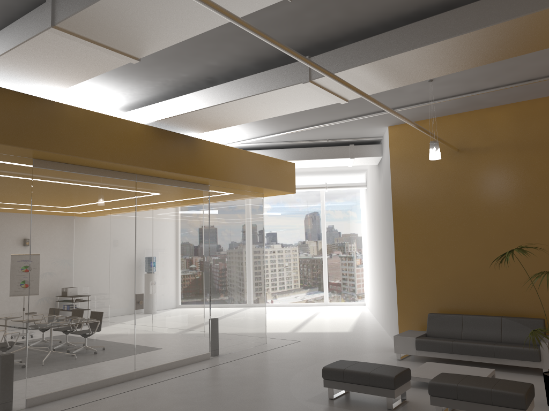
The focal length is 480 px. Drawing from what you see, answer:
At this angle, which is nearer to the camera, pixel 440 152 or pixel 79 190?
pixel 79 190

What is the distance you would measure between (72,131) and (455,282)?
7.01m

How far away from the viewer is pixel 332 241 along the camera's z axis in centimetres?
1776

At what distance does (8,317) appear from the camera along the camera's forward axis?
6.05m

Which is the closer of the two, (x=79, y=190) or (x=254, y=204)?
(x=79, y=190)

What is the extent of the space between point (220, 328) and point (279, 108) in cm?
453

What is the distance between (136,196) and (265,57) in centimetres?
320

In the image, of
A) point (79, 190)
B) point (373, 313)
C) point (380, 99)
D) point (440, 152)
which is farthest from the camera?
point (373, 313)

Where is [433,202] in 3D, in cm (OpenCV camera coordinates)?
(309, -6, 921)

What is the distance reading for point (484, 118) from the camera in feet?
28.8

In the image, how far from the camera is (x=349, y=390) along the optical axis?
19.7 ft

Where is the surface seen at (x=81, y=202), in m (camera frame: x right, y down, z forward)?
(-2.85, -0.05, 7.02)

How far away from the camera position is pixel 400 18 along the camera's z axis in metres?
5.34

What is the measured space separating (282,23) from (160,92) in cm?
288

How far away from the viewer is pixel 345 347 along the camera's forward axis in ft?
31.6

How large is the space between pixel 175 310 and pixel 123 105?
3.64 metres

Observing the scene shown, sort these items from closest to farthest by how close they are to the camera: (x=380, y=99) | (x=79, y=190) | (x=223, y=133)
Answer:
(x=79, y=190) < (x=380, y=99) < (x=223, y=133)

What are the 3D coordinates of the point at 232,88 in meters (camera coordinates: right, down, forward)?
(-0.58, -1.63, 6.59)

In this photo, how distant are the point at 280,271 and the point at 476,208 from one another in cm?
1005

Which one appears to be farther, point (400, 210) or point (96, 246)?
point (400, 210)

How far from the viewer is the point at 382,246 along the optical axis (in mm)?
11585

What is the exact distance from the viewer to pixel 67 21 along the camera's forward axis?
4443mm

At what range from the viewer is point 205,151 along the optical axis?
27.9 feet
